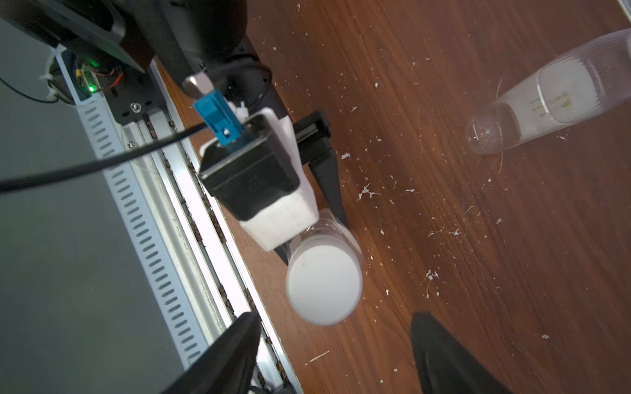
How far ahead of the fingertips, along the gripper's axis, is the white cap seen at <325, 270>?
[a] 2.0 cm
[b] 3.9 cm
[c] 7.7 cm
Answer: [a] 2.0 cm
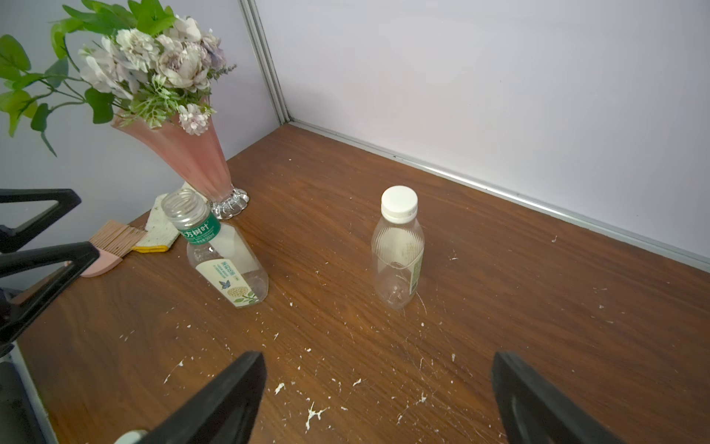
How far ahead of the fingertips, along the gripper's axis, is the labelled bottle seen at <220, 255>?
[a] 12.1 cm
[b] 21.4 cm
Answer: [b] 21.4 cm
